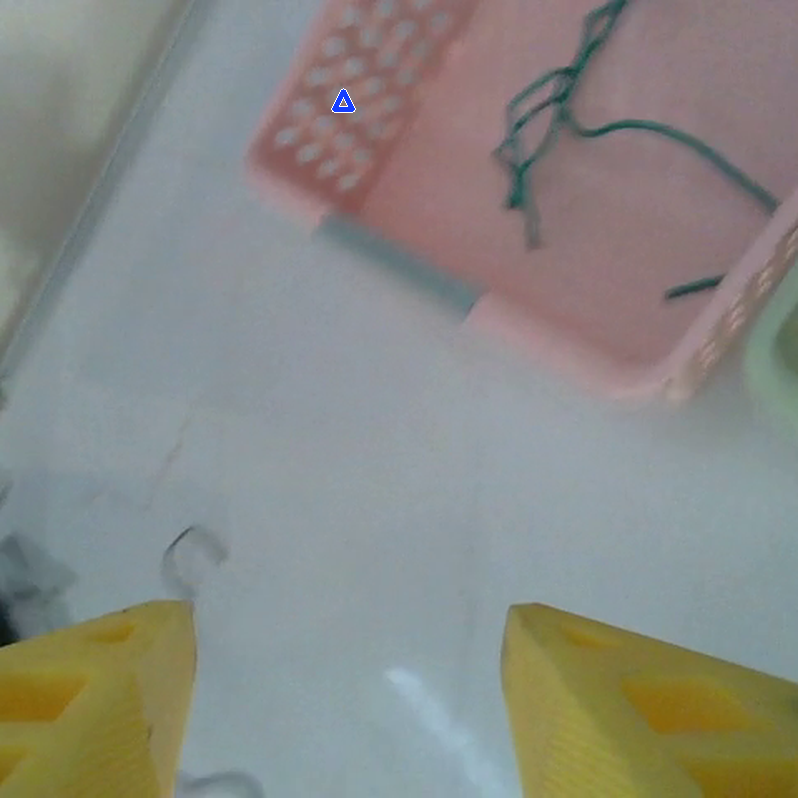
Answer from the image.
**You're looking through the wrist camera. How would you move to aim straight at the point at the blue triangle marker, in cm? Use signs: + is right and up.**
-0.2, +6.0

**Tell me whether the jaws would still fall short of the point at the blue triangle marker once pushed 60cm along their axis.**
nope

